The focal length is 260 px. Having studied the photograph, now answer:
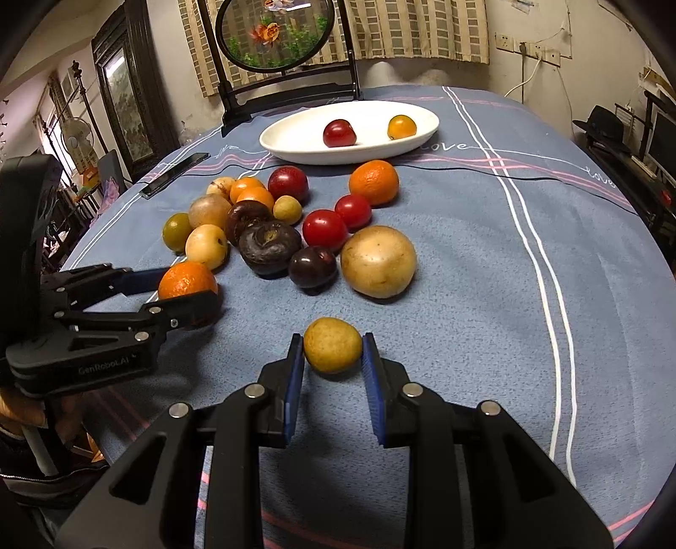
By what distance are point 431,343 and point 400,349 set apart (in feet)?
0.06

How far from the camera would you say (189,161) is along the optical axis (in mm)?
441

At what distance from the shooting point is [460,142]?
27.9cm

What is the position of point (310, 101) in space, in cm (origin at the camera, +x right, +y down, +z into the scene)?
(-6.4, -45.8, 57.4)

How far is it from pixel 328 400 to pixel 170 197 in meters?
0.39

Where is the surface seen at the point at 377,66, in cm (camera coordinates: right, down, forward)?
(19.3, -94.5, 87.9)

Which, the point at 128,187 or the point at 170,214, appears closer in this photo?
the point at 170,214

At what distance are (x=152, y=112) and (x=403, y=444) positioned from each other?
183.5cm

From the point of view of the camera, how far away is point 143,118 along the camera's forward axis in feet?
3.49

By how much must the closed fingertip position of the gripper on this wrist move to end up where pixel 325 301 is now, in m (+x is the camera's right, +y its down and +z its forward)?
(-0.007, -0.020, 0.032)

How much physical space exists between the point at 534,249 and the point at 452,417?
15.9 centimetres

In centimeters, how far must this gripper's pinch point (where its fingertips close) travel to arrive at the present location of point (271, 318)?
5.2

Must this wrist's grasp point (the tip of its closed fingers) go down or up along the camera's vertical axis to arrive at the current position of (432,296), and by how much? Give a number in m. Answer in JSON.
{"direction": "up", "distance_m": 0.024}

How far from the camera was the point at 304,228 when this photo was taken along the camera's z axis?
18.3 cm

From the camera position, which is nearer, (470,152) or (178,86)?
(470,152)

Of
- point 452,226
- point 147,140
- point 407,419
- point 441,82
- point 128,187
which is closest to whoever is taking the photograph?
point 407,419

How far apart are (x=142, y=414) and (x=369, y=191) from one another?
0.790 feet

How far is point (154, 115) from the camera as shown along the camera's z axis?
1.07 metres

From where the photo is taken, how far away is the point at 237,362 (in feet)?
0.46

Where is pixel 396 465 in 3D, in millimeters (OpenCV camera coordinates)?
(27, 84, 90)

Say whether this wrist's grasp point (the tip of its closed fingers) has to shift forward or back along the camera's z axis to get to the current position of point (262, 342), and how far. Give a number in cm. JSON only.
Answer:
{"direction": "forward", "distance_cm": 1.9}

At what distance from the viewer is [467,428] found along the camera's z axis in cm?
6.1

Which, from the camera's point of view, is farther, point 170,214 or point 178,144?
point 178,144

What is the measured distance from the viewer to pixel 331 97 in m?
0.52

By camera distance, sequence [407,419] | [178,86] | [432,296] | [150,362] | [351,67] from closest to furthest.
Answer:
[407,419]
[150,362]
[432,296]
[351,67]
[178,86]

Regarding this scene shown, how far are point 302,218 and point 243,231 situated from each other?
0.200 ft

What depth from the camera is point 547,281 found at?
0.435 feet
